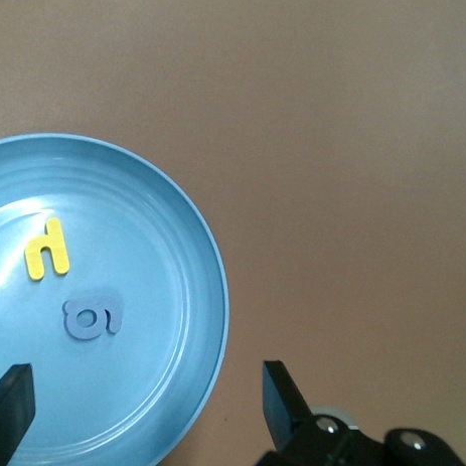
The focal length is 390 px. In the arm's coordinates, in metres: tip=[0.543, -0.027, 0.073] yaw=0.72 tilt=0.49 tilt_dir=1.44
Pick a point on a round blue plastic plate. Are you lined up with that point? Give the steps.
Round blue plastic plate: pixel (183, 245)
Spot straight below the gripper: (109, 349)
Gap right in the picture: about 0.047 m
Gap up in the picture: about 0.064 m
Picture right, in the arm's axes = (cos(yaw), sin(yaw)) = (cos(0.72), sin(0.72)) = (0.752, 0.659)
Picture up, in the arm's axes = (-sin(yaw), cos(yaw)) = (-0.659, 0.752)
Move = gap right * picture right + gap up * picture up = 0.047 * (0.752, 0.659) + 0.064 * (-0.659, 0.752) = (-0.007, 0.079) m
Goal = tip + move = (0.543, -0.027) + (-0.007, 0.079) = (0.536, 0.052) m
Length of the move = sqrt((-0.007)^2 + 0.079^2) = 0.079 m
Lined up (within 0.02 m)? 0.079 >= 0.02, so no
